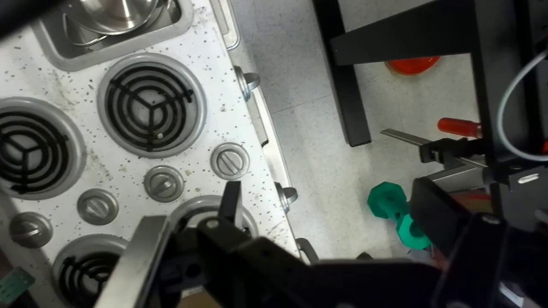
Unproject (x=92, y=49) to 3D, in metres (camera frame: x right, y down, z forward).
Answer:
(-0.221, -0.128, 0.384)

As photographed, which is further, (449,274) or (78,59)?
(78,59)

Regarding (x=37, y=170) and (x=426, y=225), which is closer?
(x=426, y=225)

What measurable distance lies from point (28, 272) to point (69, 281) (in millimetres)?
63

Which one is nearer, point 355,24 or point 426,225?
point 426,225

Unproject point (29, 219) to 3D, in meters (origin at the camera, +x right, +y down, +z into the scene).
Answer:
(-0.327, 0.087, 0.421)

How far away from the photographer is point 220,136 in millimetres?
426

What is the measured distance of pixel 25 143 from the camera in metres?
0.393

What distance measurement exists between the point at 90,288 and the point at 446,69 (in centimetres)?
113.1

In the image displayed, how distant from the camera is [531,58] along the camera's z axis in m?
0.289

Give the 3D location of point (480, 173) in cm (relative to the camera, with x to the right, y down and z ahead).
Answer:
(21.3, 2.0, 32.4)

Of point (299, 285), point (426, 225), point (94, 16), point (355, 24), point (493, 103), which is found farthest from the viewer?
point (355, 24)

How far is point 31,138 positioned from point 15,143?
0.074 ft

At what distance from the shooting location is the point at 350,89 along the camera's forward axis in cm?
99.7

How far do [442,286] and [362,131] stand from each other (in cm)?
100.0

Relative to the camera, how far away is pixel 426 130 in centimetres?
109.0

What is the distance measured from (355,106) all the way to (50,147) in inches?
32.89

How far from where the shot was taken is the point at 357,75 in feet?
3.339

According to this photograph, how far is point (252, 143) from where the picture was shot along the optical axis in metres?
0.431

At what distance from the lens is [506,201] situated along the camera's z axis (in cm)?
33.4

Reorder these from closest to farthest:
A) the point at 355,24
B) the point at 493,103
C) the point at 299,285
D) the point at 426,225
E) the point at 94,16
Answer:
1. the point at 299,285
2. the point at 426,225
3. the point at 493,103
4. the point at 94,16
5. the point at 355,24

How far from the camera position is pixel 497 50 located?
29.6cm

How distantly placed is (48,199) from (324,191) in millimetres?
837
